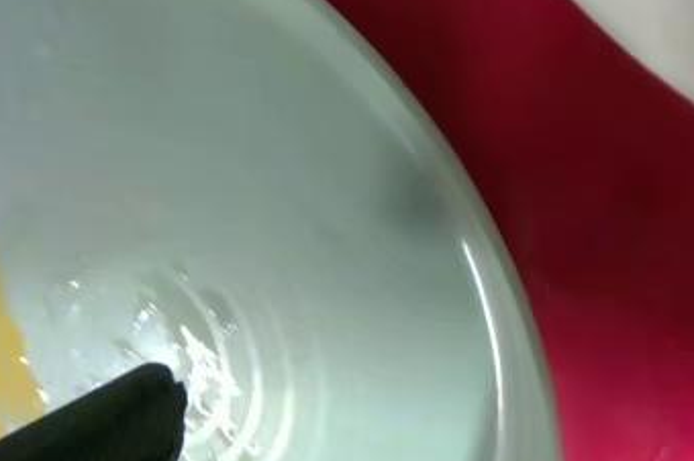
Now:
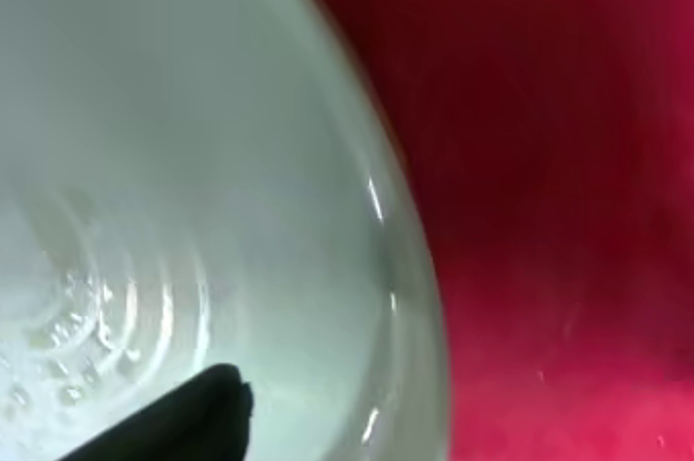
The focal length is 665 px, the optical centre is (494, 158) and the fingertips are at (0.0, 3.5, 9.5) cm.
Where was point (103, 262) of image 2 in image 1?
[232, 359]
